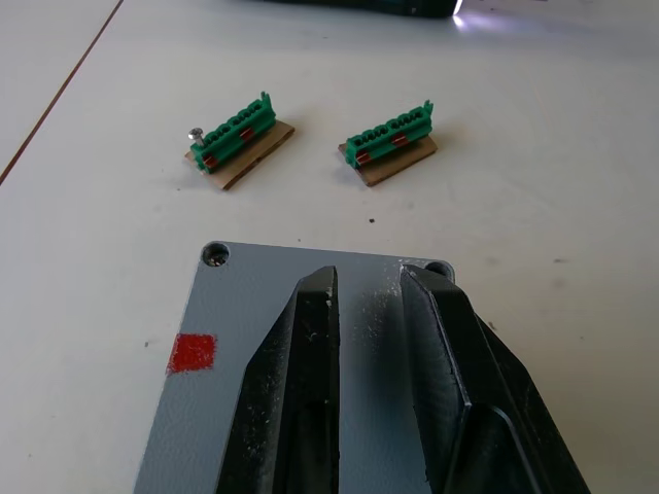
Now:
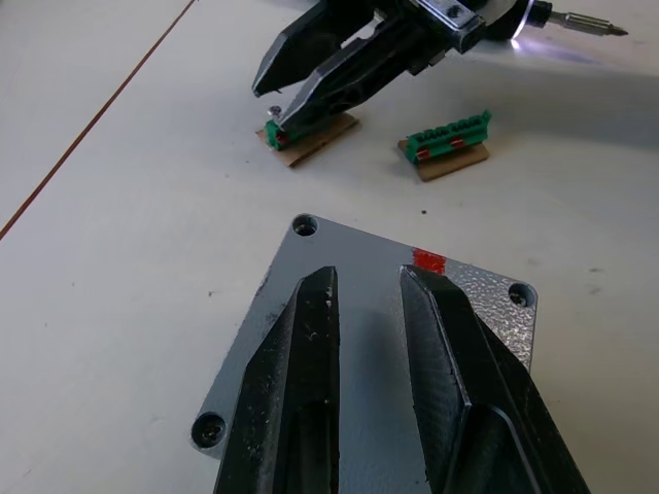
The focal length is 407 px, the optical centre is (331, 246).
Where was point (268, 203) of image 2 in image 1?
[202, 233]
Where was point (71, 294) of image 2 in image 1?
out of view
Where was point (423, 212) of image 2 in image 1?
[371, 221]
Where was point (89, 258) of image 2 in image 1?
[8, 324]
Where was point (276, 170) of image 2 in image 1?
[209, 195]
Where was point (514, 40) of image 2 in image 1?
[456, 17]
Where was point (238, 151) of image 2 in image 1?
[167, 180]
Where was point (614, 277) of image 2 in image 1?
[581, 265]
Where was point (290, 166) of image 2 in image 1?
[224, 188]
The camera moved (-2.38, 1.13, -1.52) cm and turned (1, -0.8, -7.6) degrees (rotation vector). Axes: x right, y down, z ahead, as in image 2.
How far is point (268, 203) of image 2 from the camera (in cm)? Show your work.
In image 1: (202, 233)
Lens distortion: small
With the camera's turn undone = (202, 233) rotated by (-1, 0.8, 7.6) degrees = (211, 224)
Disparity in x = 211 - 268 = -57 px
Pixels from centre = 211 - 331 = -120 px
Depth = (focal length * move right - pixels from centre * move ahead) / disparity = (407 * (-2.38) - (-120) * (-1.52)) / (-57) = (-968.66 - 182.4) / (-57) = -1151.06 / (-57) = 20.2 cm
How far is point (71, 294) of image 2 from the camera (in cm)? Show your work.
In image 1: out of view, so can't triangulate
Depth by eye ~ 16.8 cm
